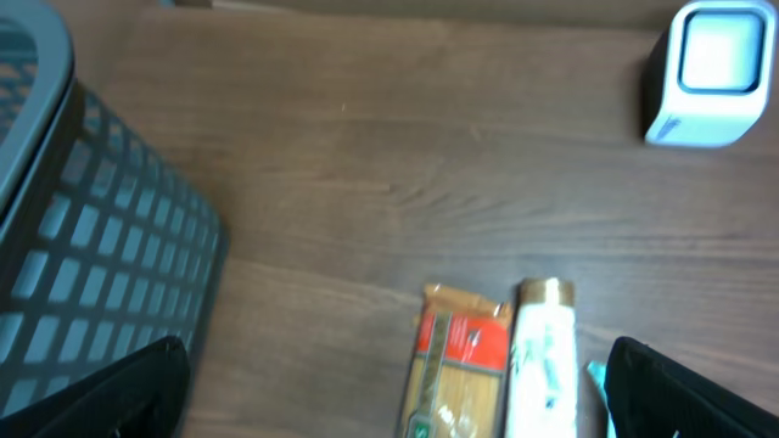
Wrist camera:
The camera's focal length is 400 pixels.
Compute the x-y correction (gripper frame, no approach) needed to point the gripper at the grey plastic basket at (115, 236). Move the gripper 20.0 centimetres left and 6.4 centimetres down.
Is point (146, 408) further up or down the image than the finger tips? In the image, point (146, 408) appears further down.
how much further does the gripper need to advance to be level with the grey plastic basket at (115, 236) Roughly 17.9 centimetres ahead of the tips.
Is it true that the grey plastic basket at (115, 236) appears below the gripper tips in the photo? No.
